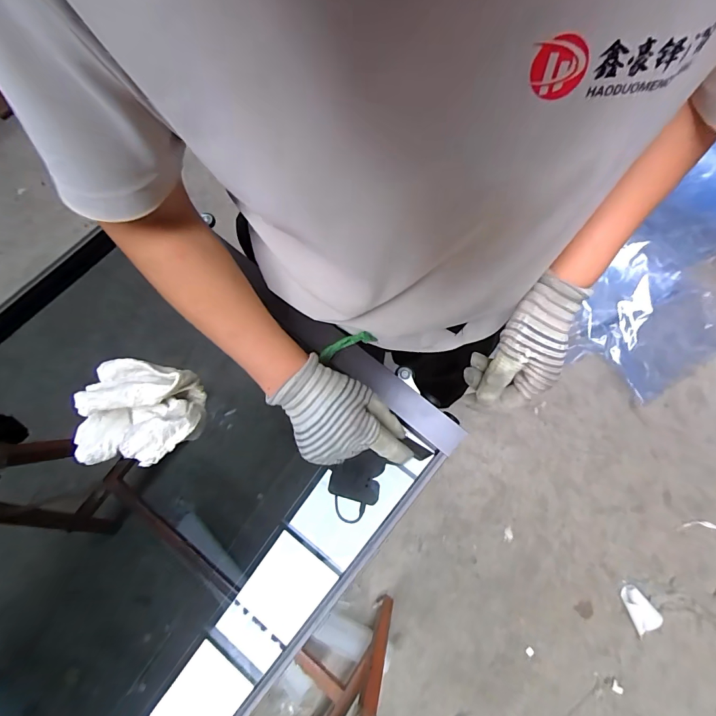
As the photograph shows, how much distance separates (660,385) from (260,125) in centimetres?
155.2

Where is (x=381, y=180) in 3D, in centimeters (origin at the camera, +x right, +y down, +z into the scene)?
(1.3, -9.8, 21.3)

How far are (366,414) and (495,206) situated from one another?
202 mm

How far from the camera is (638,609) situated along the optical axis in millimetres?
1094

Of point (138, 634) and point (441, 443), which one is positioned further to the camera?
point (138, 634)

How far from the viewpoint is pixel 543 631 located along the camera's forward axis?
109.8 cm

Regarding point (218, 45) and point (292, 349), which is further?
point (292, 349)

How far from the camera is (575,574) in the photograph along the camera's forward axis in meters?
1.156

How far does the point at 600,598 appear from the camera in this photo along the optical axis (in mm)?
1133

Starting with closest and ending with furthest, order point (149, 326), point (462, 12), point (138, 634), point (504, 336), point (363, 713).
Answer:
point (462, 12)
point (504, 336)
point (363, 713)
point (138, 634)
point (149, 326)

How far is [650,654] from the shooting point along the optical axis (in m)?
1.086

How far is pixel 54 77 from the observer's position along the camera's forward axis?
0.651 feet

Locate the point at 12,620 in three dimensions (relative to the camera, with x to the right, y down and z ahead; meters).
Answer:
(-1.032, 0.782, 1.149)

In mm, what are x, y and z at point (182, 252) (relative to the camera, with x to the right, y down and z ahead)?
(-143, -86, 314)

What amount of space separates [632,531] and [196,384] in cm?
135.6

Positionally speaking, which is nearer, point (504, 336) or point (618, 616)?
point (504, 336)

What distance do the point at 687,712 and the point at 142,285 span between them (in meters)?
2.111

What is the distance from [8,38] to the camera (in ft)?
0.598

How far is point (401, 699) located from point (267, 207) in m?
1.325

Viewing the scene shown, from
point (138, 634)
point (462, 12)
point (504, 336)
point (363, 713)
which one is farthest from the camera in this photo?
point (138, 634)

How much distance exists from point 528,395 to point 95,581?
144.2cm

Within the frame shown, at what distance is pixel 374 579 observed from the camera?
3.723 ft

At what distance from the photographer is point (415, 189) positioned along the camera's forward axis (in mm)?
218
